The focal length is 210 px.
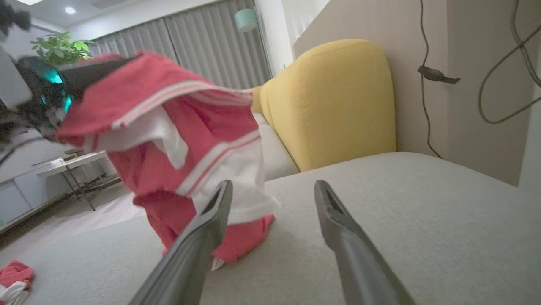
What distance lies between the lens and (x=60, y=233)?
61.51 inches

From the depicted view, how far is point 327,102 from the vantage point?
604 millimetres

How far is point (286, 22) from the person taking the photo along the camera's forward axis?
168.2 cm

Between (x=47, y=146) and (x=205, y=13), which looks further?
(x=205, y=13)

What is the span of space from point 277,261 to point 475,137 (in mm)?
568

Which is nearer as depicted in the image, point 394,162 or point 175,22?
point 394,162

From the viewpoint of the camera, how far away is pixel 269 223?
0.352 metres

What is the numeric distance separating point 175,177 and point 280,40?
2337 mm

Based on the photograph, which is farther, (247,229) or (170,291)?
(247,229)

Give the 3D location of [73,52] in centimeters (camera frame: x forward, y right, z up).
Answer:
(258.4, -258.0, 152.1)

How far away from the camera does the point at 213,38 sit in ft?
10.933

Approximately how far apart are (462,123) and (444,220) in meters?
0.345

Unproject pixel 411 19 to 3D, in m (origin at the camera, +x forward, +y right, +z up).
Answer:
(0.497, 0.345, 0.370)

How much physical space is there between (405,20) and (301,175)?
47.4cm

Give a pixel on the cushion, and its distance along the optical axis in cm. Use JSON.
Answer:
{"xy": [96, 265], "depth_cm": 36.7}

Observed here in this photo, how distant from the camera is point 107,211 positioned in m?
1.749

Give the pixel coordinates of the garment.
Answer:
(168, 139)

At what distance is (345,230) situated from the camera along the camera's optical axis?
7.6 centimetres

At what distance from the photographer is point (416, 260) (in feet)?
0.768
